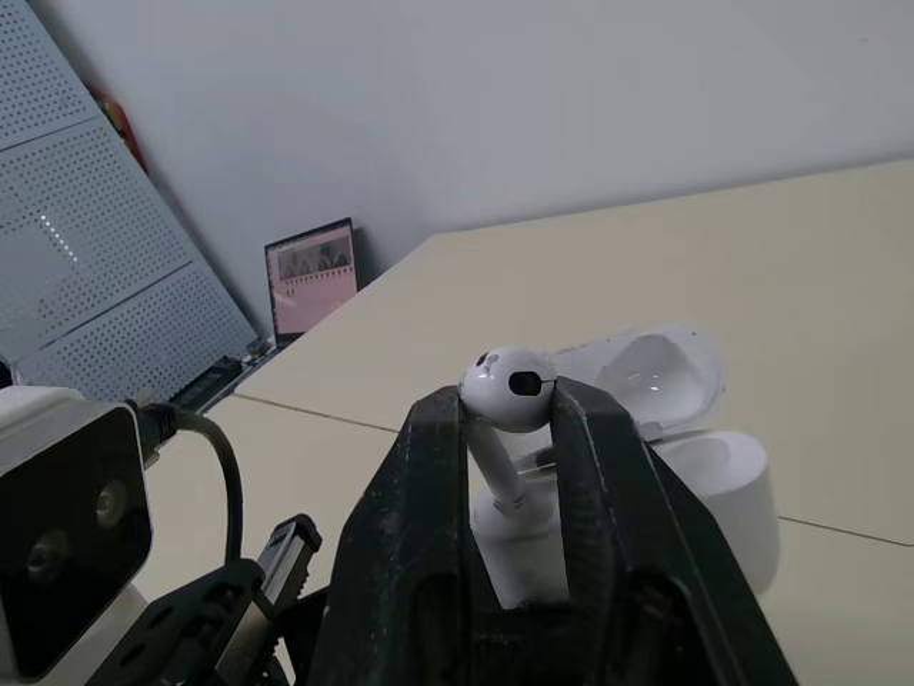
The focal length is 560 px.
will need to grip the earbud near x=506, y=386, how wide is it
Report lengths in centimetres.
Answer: 1.5 centimetres.
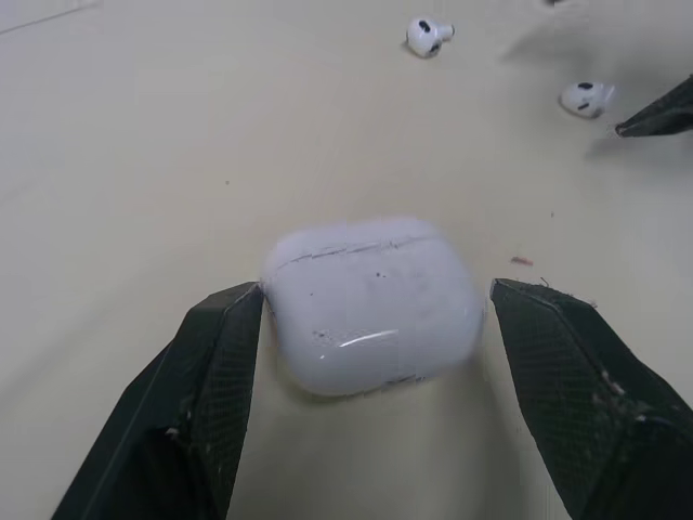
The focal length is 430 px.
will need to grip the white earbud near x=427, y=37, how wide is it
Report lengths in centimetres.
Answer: 1.7 centimetres.
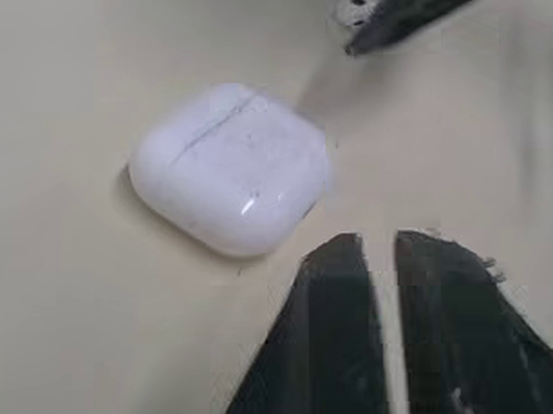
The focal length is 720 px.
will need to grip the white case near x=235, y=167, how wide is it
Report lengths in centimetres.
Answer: 4.2 centimetres.
